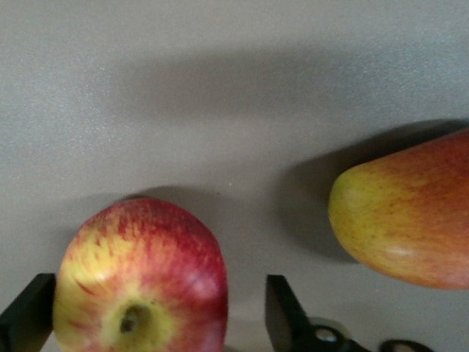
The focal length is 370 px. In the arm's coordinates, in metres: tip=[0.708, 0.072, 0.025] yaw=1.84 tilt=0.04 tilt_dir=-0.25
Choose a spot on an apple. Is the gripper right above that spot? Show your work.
Apple: at (142, 291)
Spot straight below the gripper: (161, 296)
Offset right in the image ≈ -0.003 m
Offset up in the image ≈ 0.019 m
Image right, in the arm's axes = (cos(yaw), sin(yaw)) = (cos(1.84), sin(1.84)) = (-0.266, 0.964)
Image up, in the arm's axes = (-sin(yaw), cos(yaw)) = (-0.964, -0.266)
Move = offset right × image right + offset up × image up = -0.003 × (-0.266, 0.964) + 0.019 × (-0.964, -0.266) = (-0.018, -0.008) m
Target = tip + move = (0.708, 0.072) + (-0.018, -0.008) = (0.690, 0.064) m
Distance to move = √((-0.018)² + (-0.008)²) = 0.01970 m
Lined up (within 0.02 m)? 0.01970 < 0.02, so yes
